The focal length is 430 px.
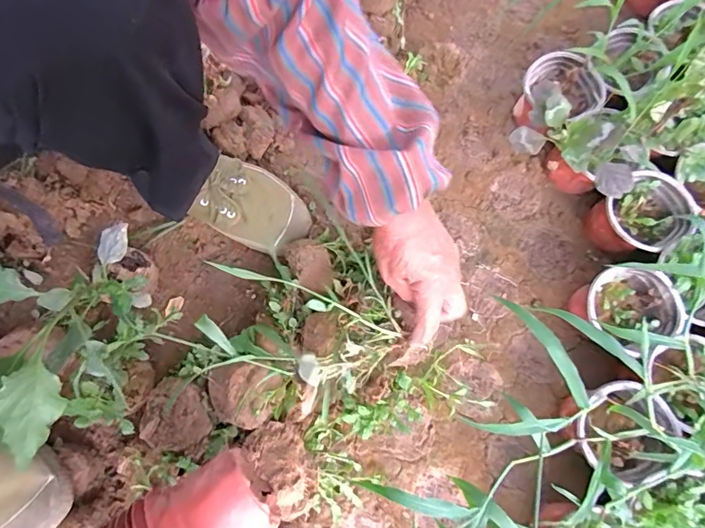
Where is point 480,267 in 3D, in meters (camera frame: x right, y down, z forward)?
(0.161, 0.005, 0.571)

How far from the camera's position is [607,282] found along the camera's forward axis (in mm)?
520

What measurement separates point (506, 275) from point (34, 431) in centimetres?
51.6

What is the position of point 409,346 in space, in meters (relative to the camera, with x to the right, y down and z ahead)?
(0.055, 0.081, 0.429)

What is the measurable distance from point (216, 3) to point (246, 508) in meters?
0.35

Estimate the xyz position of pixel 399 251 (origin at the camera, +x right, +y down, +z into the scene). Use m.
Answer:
(0.038, -0.011, 0.365)

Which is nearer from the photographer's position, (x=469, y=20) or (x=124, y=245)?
(x=124, y=245)

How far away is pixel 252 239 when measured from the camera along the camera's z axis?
51.0 cm

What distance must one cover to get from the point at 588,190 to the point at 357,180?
0.38 m

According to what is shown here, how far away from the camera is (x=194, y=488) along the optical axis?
0.32m

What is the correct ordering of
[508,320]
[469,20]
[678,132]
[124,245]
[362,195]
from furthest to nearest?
[469,20], [508,320], [678,132], [124,245], [362,195]

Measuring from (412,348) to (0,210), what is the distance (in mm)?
498

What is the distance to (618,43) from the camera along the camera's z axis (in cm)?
60.0

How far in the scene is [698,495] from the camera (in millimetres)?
453

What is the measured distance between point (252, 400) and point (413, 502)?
183 mm

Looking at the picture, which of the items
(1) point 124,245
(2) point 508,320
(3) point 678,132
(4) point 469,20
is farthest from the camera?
(4) point 469,20

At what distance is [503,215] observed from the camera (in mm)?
591

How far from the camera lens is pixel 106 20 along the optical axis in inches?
5.95

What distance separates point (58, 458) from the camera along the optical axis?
42.2cm

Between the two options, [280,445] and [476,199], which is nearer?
[280,445]

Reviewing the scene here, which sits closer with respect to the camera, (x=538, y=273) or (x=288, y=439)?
(x=288, y=439)

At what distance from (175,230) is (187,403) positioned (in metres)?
0.23

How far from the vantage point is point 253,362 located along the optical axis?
1.376 feet
